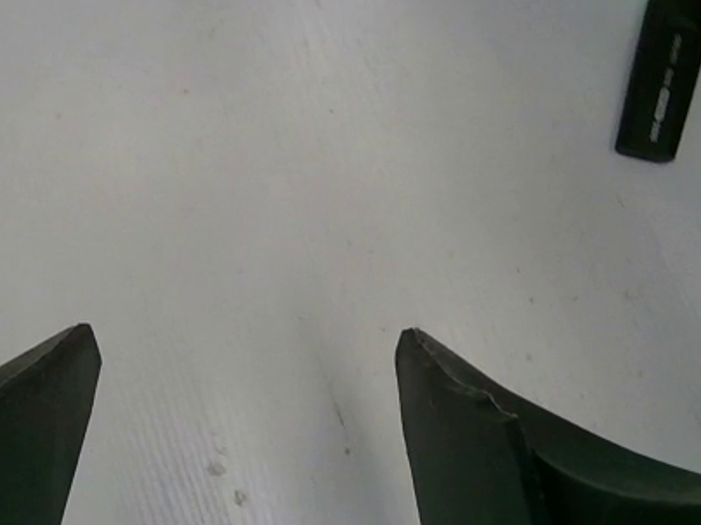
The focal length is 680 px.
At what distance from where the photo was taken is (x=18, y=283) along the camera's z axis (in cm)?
30.3

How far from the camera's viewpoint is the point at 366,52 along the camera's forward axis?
326mm

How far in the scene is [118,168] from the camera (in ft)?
1.038

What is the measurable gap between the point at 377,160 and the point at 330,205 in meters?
0.030

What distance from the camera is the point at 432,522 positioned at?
0.401ft

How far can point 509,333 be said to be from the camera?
289 mm

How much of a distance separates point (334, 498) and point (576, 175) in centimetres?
17.1

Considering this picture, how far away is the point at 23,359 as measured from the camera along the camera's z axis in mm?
116

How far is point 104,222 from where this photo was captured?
1.015ft

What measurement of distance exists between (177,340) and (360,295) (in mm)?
82

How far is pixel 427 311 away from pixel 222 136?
12.5cm

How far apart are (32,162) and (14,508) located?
259 mm

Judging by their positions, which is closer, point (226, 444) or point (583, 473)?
point (583, 473)

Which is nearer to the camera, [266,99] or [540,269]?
[540,269]

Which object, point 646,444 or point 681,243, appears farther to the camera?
point 681,243

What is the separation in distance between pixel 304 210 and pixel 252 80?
0.072m

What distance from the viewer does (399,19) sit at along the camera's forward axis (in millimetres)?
330

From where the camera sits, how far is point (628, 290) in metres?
0.291

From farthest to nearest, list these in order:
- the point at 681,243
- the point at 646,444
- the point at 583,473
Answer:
the point at 681,243 → the point at 646,444 → the point at 583,473

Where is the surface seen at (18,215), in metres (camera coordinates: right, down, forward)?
(-0.160, -0.023, 0.313)

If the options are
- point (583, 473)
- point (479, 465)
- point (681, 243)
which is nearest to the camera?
point (583, 473)

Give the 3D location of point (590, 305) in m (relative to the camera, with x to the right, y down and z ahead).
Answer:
(0.098, 0.018, 0.290)

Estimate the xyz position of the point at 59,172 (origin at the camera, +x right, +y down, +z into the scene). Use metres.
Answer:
(-0.141, -0.044, 0.317)
